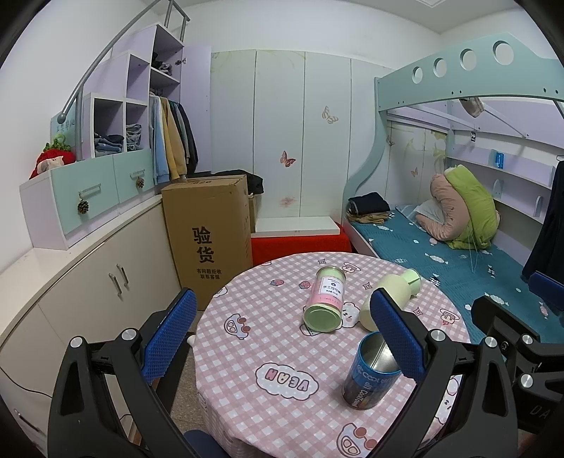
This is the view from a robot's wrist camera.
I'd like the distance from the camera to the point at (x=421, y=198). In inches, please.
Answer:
Looks like 75.7 in.
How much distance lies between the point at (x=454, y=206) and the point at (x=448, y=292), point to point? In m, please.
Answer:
Around 0.761 m, point to point.
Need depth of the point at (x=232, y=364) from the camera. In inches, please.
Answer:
12.1 in from the camera.
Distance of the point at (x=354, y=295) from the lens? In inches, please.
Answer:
Roughly 18.6 in from the viewpoint.
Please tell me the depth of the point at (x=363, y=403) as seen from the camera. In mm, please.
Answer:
Its depth is about 208 mm.
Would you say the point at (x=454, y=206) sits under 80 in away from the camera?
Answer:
Yes
